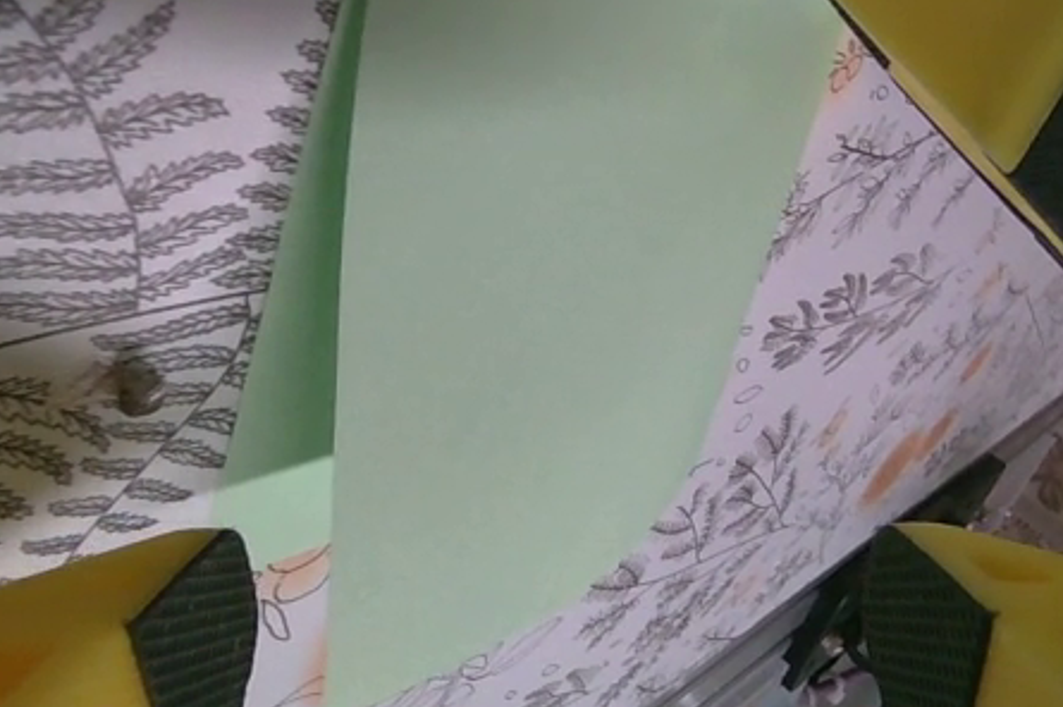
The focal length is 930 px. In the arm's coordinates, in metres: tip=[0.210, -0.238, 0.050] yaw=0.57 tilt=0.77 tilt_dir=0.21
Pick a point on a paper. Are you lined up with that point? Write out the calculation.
Paper: at (598, 34)
Going straight down, the gripper lands at: (347, 360)
Gap right in the image ≈ 0.042 m
Gap up in the image ≈ 0.030 m
Image right, in the arm's axes = (cos(yaw), sin(yaw)) = (cos(0.57), sin(0.57)) = (0.842, 0.540)
Image up, in the arm's axes = (-sin(yaw), cos(yaw)) = (-0.540, 0.842)
Move = gap right × image right + gap up × image up = 0.042 × (0.842, 0.540) + 0.030 × (-0.540, 0.842) = (0.019, 0.048) m
Target = tip + move = (0.210, -0.238) + (0.019, 0.048) = (0.229, -0.190) m
Distance to move = √(0.019² + 0.048²) = 0.052 m
Lined up (within 0.02 m)? 0.052 ≥ 0.02, so no
